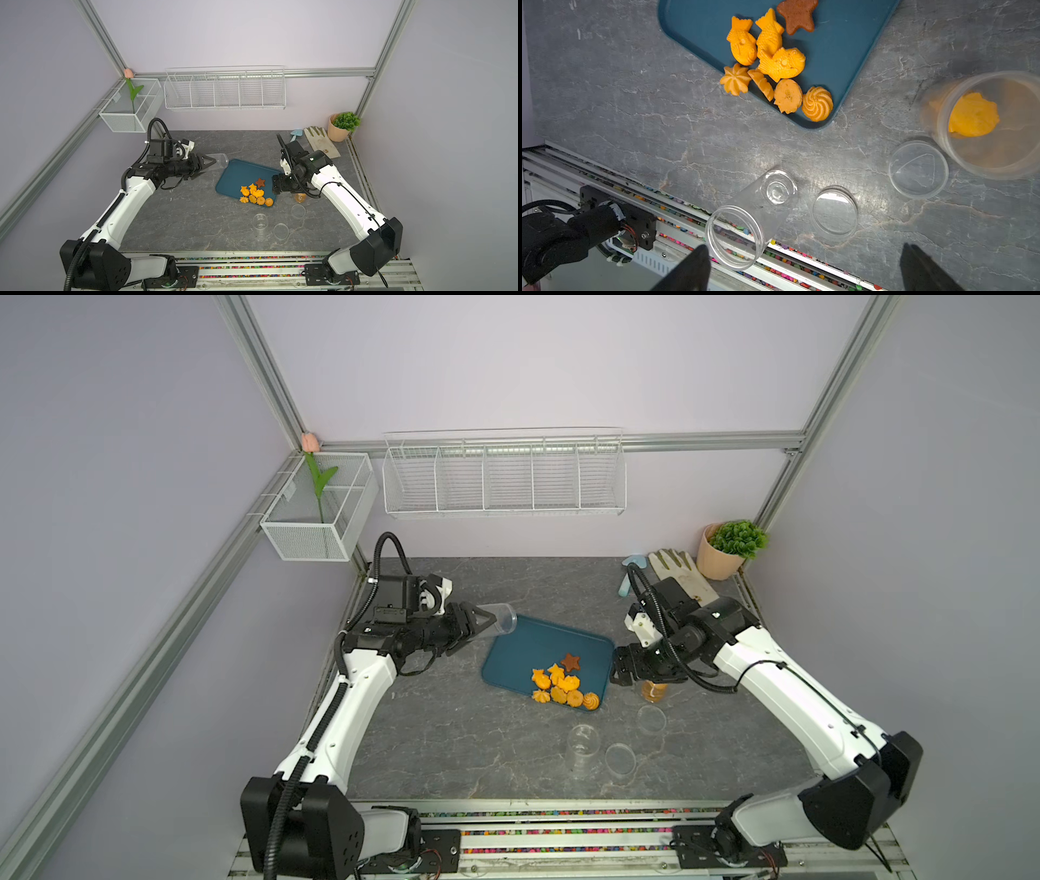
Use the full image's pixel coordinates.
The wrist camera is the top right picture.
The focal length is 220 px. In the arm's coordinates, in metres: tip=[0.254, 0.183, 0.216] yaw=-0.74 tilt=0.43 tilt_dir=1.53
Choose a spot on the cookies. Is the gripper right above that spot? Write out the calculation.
Cookies: at (776, 53)
Spot straight below the gripper: (851, 152)
Error right in the image ≈ -0.091 m
Error up in the image ≈ 0.116 m
Image right, in the arm's axes = (cos(yaw), sin(yaw)) = (cos(-0.74), sin(-0.74)) = (0.738, -0.674)
Image up, in the arm's axes = (-sin(yaw), cos(yaw)) = (0.674, 0.738)
Move = error right * image right + error up * image up = -0.091 * (0.738, -0.674) + 0.116 * (0.674, 0.738) = (0.011, 0.147) m
New position = tip + move = (0.254, 0.183) + (0.011, 0.147) = (0.265, 0.330) m
Distance to move = sqrt(0.011^2 + 0.147^2) = 0.147 m
Lined up (within 0.02 m)? 0.147 >= 0.02, so no
